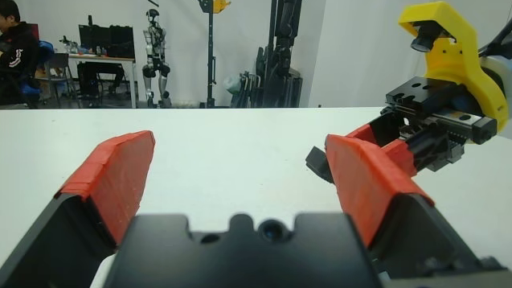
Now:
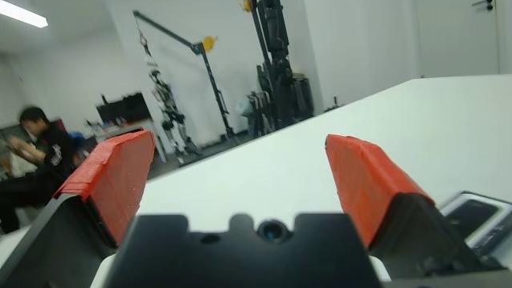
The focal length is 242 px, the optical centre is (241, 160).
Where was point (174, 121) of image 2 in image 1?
[156, 71]
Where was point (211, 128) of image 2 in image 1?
[193, 92]
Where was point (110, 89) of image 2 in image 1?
[100, 13]
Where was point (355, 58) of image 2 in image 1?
[351, 75]
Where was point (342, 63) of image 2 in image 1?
[338, 75]
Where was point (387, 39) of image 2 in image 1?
[385, 68]
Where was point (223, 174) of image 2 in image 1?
[184, 126]
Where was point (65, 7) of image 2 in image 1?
out of view
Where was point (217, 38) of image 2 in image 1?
[230, 3]
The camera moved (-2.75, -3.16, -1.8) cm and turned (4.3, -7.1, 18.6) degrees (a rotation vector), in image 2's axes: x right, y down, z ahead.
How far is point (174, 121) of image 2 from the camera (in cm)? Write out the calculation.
Match in image 1: (156, 71)
Lens distortion: small
Corrected for the turn = (156, 71) rotated by (-4.3, 7.1, -18.6) degrees = (170, 119)
Shift in x = 170 − 174 = -4 px, too small to triangulate
Depth ≈ 241.1 cm
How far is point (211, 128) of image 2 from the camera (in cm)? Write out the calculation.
Match in image 1: (193, 92)
Lens distortion: small
Corrected for the turn = (193, 92) rotated by (-4.3, 7.1, -18.6) degrees = (208, 125)
Shift in x = 208 − 211 = -3 px, too small to triangulate
Depth ≈ 317.2 cm
